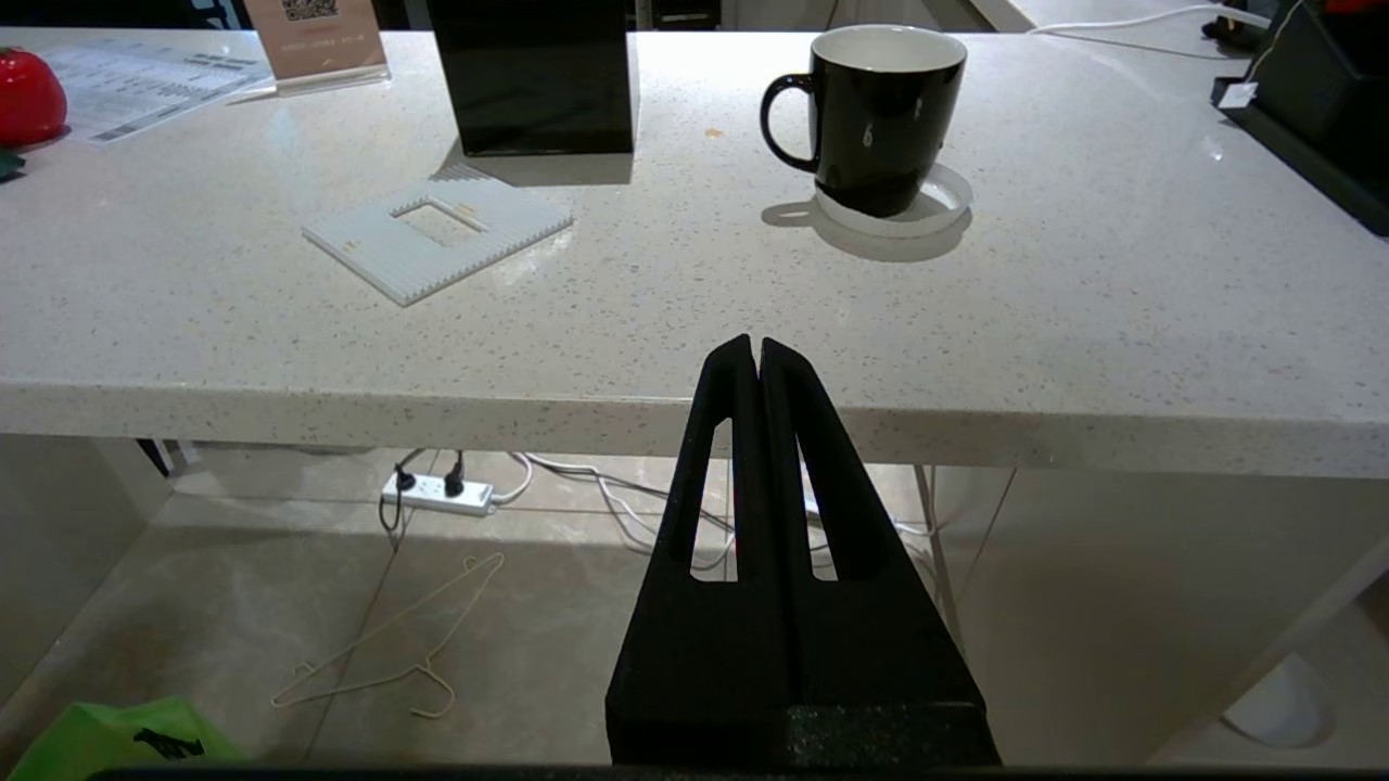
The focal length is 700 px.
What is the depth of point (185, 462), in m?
1.47
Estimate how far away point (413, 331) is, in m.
0.38
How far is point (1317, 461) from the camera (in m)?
0.35
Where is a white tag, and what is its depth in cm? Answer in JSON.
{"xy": [1237, 95], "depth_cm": 56.9}
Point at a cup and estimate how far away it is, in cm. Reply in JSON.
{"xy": [884, 77], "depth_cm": 39.8}
